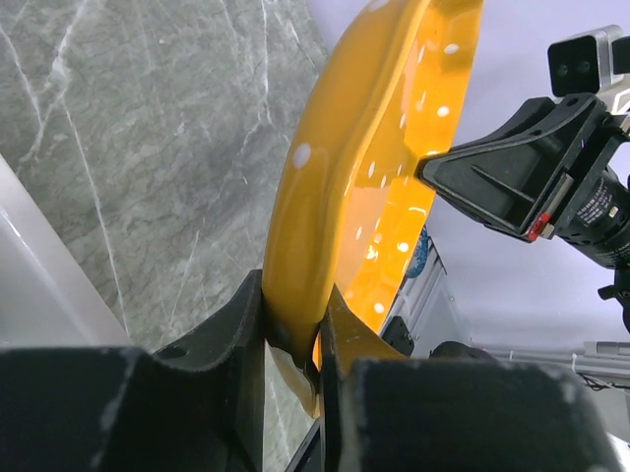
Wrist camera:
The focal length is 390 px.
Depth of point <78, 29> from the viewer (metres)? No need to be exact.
0.31 m

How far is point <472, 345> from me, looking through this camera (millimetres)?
826 mm

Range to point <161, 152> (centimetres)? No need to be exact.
35 cm

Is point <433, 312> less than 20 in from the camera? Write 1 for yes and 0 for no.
0

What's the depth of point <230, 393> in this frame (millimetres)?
65 mm

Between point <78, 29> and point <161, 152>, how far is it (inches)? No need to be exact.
5 in

